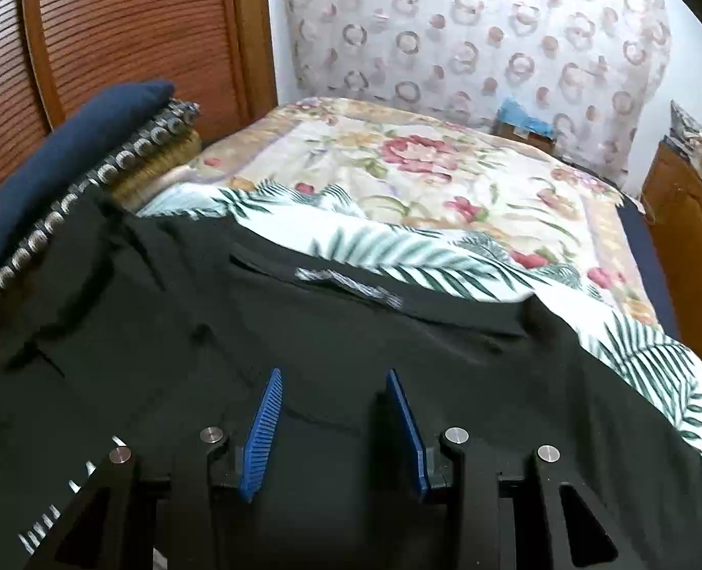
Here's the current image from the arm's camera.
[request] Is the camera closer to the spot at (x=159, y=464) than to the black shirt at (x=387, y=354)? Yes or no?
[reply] yes
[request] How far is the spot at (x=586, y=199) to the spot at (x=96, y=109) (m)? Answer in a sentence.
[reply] The distance is about 1.162 m.
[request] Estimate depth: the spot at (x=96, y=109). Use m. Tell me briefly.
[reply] Looks like 0.201 m.
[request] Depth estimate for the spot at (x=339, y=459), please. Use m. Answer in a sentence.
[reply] I'd estimate 0.130 m.
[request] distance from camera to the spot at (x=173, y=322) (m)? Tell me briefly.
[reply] Approximately 0.184 m.
